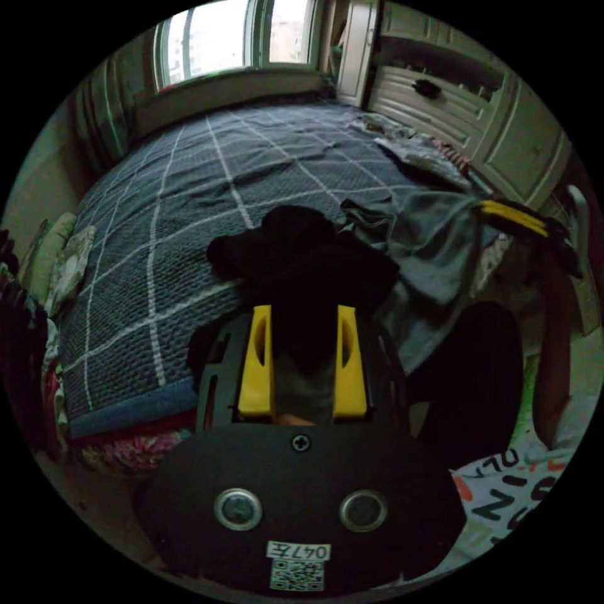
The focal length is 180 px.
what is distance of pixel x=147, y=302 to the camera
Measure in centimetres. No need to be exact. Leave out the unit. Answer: 22
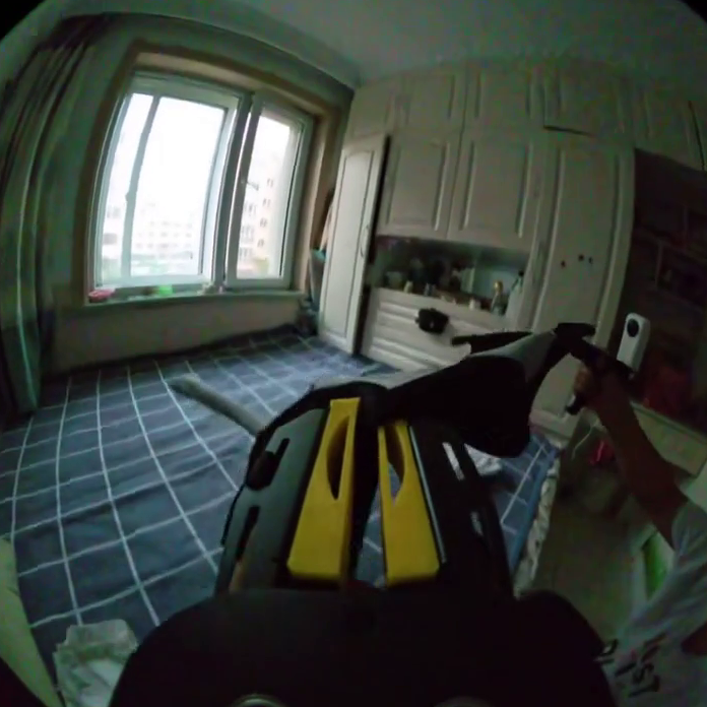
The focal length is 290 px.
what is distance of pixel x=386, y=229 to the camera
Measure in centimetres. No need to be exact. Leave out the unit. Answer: 207
